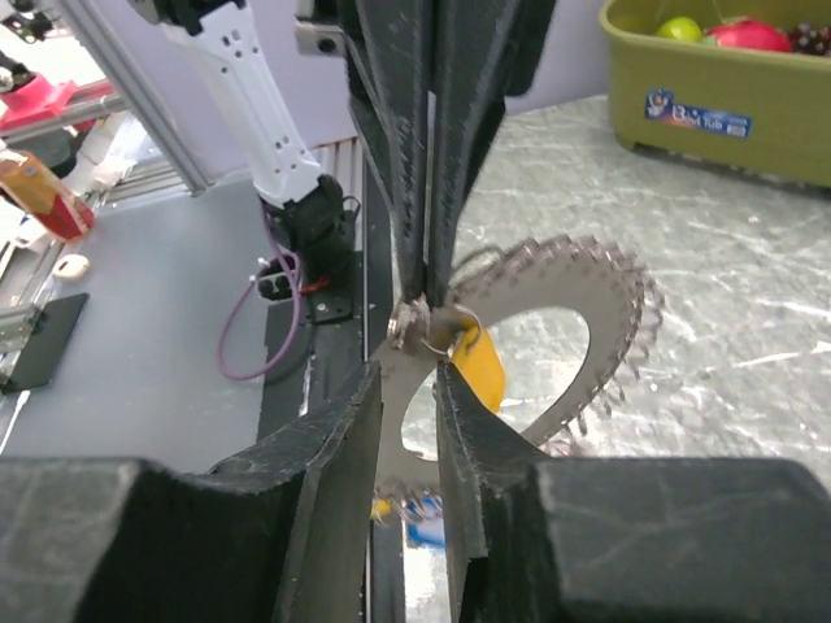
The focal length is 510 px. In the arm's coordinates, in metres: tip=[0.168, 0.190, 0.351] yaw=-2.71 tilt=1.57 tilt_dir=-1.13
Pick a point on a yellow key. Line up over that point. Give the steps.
Yellow key: at (474, 357)
Where the gripper would land: (509, 597)
Error right in the picture ≈ 0.018 m, ignoring height (the point only appears left of the landing spot because of the viewpoint)
Error up in the picture ≈ 0.015 m
Picture right, in the arm's axes = (cos(yaw), sin(yaw)) = (cos(-2.71), sin(-2.71)) = (-0.908, -0.418)
Picture up, in the arm's axes = (-sin(yaw), cos(yaw)) = (0.418, -0.908)
Move = error right × picture right + error up × picture up = 0.018 × (-0.908, -0.418) + 0.015 × (0.418, -0.908) = (-0.010, -0.021) m
New position = tip + move = (0.168, 0.190) + (-0.010, -0.021) = (0.158, 0.169) m
Length of the move = √((-0.010)² + (-0.021)²) = 0.023 m
Lined up before the move (within 0.02 m)? 0.023 ≥ 0.02, so no
